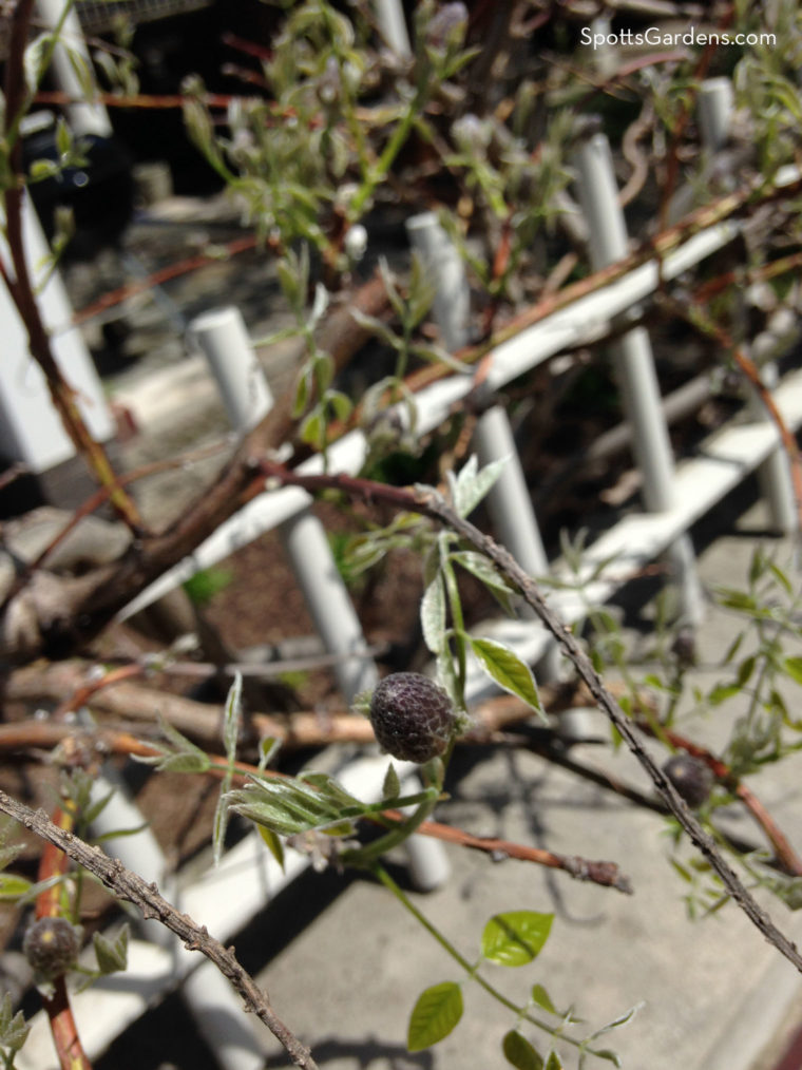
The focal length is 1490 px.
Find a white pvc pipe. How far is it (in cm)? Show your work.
Pixel: (635, 361)
Opposite edges: (588, 142), (691, 622)
Size in pixels = sqrt((691 - 588)^2 + (622 - 142)^2) = 491 px
Real size: about 33.4 cm
Distance from the camera = focal length * real size / size in pixels = 1490 * 33.4 / 491 = 101.4 cm
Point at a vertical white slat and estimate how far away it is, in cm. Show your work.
Pixel: (305, 545)
Opposite edges: (215, 313), (437, 883)
Size in pixels = sqrt((437 - 215)^2 + (883 - 313)^2) = 612 px
Real size: about 33.6 cm
Distance from the camera = focal length * real size / size in pixels = 1490 * 33.6 / 612 = 81.8 cm
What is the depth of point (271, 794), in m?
0.489
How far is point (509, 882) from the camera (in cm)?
87.1
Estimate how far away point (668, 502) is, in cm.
101.9
